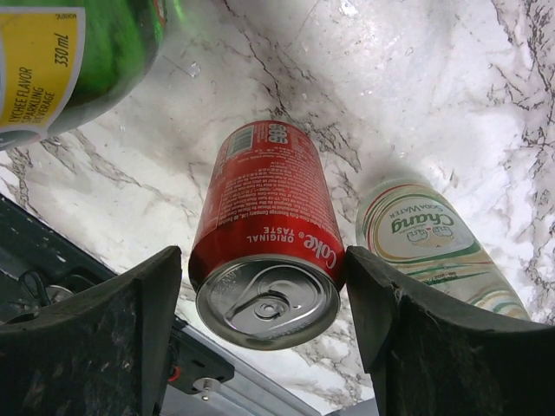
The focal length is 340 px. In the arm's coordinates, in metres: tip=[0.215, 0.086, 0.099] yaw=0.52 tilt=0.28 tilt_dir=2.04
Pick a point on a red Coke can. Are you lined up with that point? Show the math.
Red Coke can: pixel (264, 260)
Spot straight below the gripper: (263, 251)
Error right in the picture: about 0.001 m
Error up in the picture: about 0.016 m, after correcting for the viewing angle (in raw pixels, the point is below the landing spot)
Picture right, in the arm's axes = (cos(yaw), sin(yaw)) = (cos(0.52), sin(0.52)) = (0.868, 0.497)
Picture up, in the arm's axes = (-sin(yaw), cos(yaw)) = (-0.497, 0.868)
Move = error right * picture right + error up * picture up = 0.001 * (0.868, 0.497) + 0.016 * (-0.497, 0.868) = (-0.007, 0.014) m
Target = tip + move = (0.215, 0.086) + (-0.007, 0.014) = (0.208, 0.100) m
Distance to move = sqrt((-0.007)^2 + 0.014^2) = 0.016 m
Lined up (within 0.02 m)? 0.016 < 0.02, so yes
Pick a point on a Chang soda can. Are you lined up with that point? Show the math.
Chang soda can: pixel (425, 239)
Spot straight below the gripper: (263, 251)
Error right in the picture: about 0.083 m
Error up in the picture: about -0.013 m, after correcting for the viewing angle (in raw pixels, the point is above the landing spot)
Picture right, in the arm's axes = (cos(yaw), sin(yaw)) = (cos(0.52), sin(0.52)) = (0.868, 0.497)
Picture up, in the arm's axes = (-sin(yaw), cos(yaw)) = (-0.497, 0.868)
Move = error right * picture right + error up * picture up = 0.083 * (0.868, 0.497) + (-0.013) * (-0.497, 0.868) = (0.079, 0.030) m
Target = tip + move = (0.215, 0.086) + (0.079, 0.030) = (0.294, 0.116) m
Distance to move = sqrt(0.079^2 + 0.030^2) = 0.085 m
Lined up (within 0.02 m)? 0.085 >= 0.02, so no
